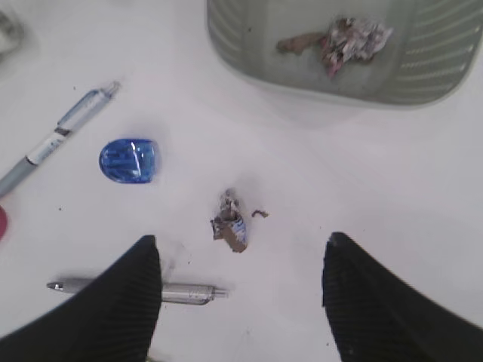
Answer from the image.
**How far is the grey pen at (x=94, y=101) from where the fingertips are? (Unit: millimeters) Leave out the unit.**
226

